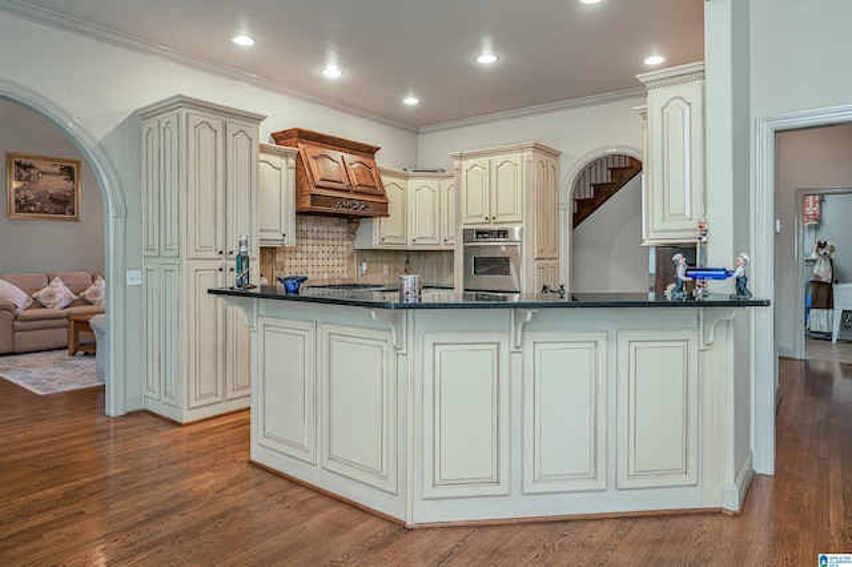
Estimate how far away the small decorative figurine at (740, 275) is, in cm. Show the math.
Opposite edges: (740, 253), (743, 298)
Physical size: about 21.9 cm
Size in pixels = sqrt((743 - 740)^2 + (298 - 253)^2) = 45 px
Focal length: about 560 px
Distance = focal length * physical size / size in pixels = 560 * 21.9 / 45 = 272.5 cm
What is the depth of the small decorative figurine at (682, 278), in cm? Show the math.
Opposite edges: (680, 253), (678, 298)
Physical size: about 22.6 cm
Size in pixels = sqrt((680 - 678)^2 + (298 - 253)^2) = 45 px
Distance = focal length * physical size / size in pixels = 560 * 22.6 / 45 = 281.2 cm
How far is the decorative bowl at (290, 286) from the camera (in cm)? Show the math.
Opposite edges: (276, 278), (308, 278)
Physical size: about 17.4 cm
Size in pixels = 308 - 276 = 32 px
Distance = focal length * physical size / size in pixels = 560 * 17.4 / 32 = 304.5 cm
